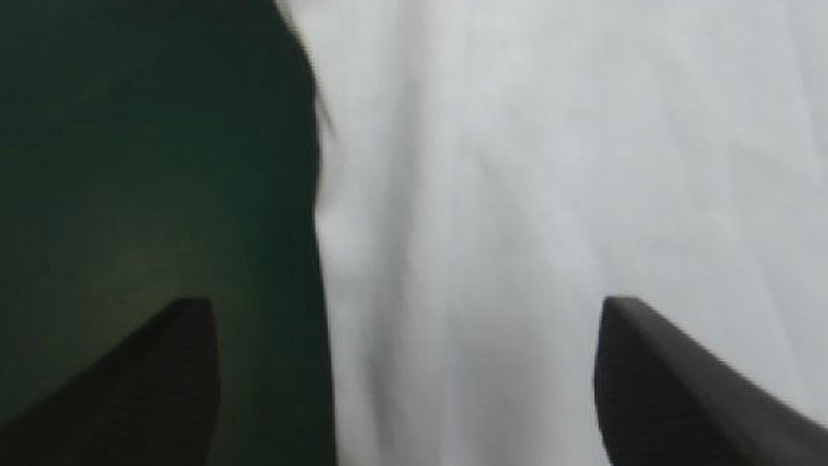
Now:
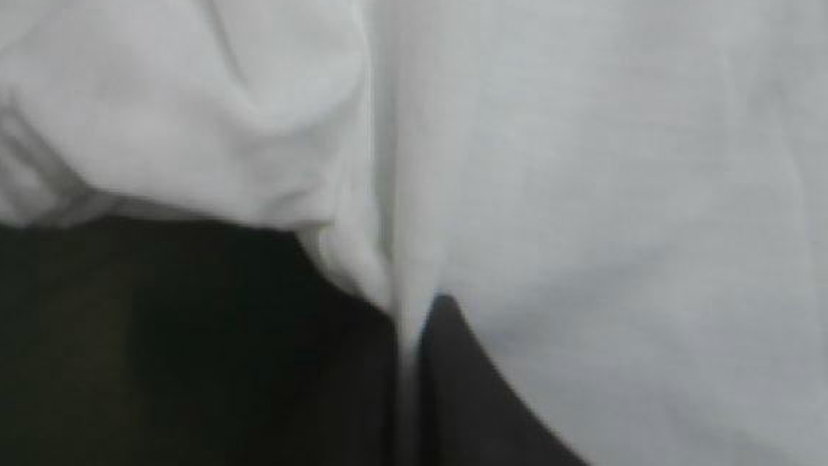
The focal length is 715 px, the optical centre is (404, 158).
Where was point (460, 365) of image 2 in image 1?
on the gripper
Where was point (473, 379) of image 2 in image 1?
on the gripper
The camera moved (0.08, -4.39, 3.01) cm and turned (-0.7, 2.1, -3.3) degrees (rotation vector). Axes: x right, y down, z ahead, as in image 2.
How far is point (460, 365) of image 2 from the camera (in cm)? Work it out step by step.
Same point in image 1: it moves with the camera, so can't triangulate
Depth ~ 9.2 cm
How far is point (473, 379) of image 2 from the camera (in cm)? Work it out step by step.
Same point in image 1: it moves with the camera, so can't triangulate
Depth ~ 8.8 cm
